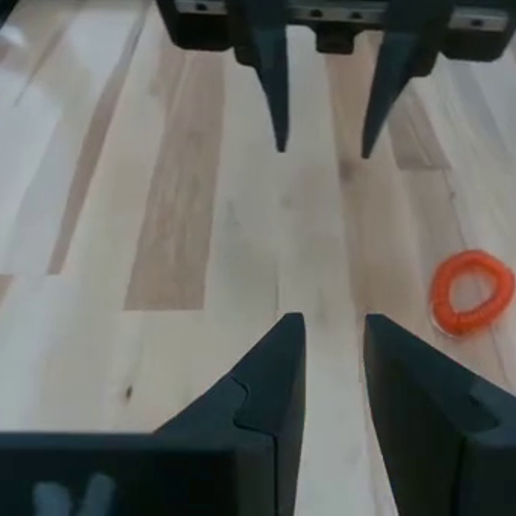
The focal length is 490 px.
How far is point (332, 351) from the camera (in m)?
0.267
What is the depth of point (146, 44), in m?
0.464
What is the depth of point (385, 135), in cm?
38.2
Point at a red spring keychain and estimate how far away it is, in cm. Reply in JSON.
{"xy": [456, 321], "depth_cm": 27.1}
